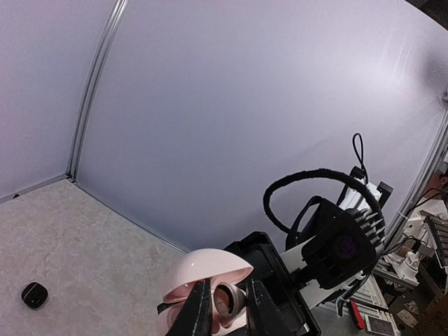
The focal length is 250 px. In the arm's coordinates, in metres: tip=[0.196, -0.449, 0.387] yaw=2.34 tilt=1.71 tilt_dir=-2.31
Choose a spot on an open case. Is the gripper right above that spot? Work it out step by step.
Open case: at (210, 264)
Where the gripper would land: (214, 311)
Offset right in the picture ≈ -0.010 m
Offset up in the picture ≈ 0.007 m
Picture right, in the arm's axes = (cos(yaw), sin(yaw)) = (cos(2.34), sin(2.34)) = (-0.696, 0.718)
Picture up, in the arm's axes = (-sin(yaw), cos(yaw)) = (-0.718, -0.696)
Move = offset right * picture right + offset up * picture up = -0.010 * (-0.696, 0.718) + 0.007 * (-0.718, -0.696) = (0.002, -0.012) m
New position = tip + move = (0.196, -0.449) + (0.002, -0.012) = (0.198, -0.461) m
Distance to move = sqrt(0.002^2 + (-0.012)^2) = 0.012 m
Lined up (within 0.02 m)? 0.012 < 0.02, so yes
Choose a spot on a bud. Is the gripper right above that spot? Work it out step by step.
Bud: at (225, 299)
Where the gripper would land: (214, 311)
Offset right in the picture ≈ 0.004 m
Offset up in the picture ≈ 0.007 m
Picture right, in the arm's axes = (cos(yaw), sin(yaw)) = (cos(2.34), sin(2.34)) = (-0.696, 0.718)
Picture up, in the arm's axes = (-sin(yaw), cos(yaw)) = (-0.718, -0.696)
Move = offset right * picture right + offset up * picture up = 0.004 * (-0.696, 0.718) + 0.007 * (-0.718, -0.696) = (-0.008, -0.002) m
New position = tip + move = (0.196, -0.449) + (-0.008, -0.002) = (0.188, -0.451) m
Distance to move = sqrt((-0.008)^2 + (-0.002)^2) = 0.008 m
Lined up (within 0.02 m)? 0.008 < 0.02, so yes
